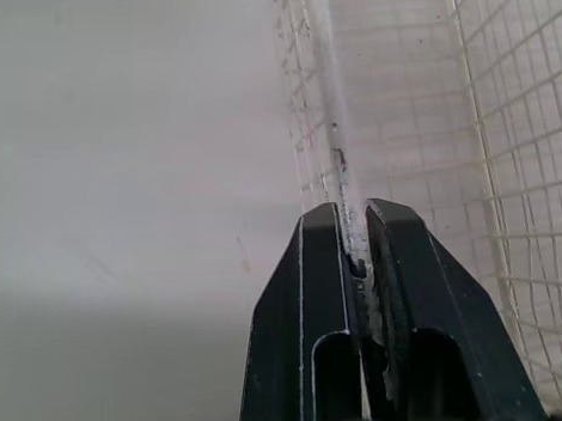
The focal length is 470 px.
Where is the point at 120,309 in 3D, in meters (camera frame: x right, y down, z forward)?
(-0.058, 0.035, 0.172)

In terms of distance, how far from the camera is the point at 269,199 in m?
0.18

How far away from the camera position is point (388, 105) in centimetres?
18.6

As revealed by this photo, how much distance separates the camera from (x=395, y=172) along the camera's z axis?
184 mm

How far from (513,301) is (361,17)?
13.1 centimetres

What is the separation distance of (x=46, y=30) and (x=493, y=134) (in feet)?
0.59

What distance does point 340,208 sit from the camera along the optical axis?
81 mm

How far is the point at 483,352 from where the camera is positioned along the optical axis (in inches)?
2.31

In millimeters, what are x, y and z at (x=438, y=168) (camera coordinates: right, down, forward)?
(64, -17, 185)

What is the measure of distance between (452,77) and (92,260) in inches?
6.27

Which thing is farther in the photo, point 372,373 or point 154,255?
point 154,255

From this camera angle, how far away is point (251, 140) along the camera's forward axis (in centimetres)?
18.1

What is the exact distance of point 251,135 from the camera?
18.1 cm

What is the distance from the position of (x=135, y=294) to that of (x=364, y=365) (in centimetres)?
12.1

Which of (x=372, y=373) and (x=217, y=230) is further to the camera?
(x=217, y=230)

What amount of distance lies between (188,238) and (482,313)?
0.13 meters

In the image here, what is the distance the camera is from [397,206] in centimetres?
8.1

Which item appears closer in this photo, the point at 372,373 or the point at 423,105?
the point at 372,373

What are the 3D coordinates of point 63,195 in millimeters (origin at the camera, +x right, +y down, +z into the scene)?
(-79, -6, 174)

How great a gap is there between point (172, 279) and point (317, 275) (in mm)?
114

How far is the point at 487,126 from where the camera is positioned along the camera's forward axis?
0.19 m
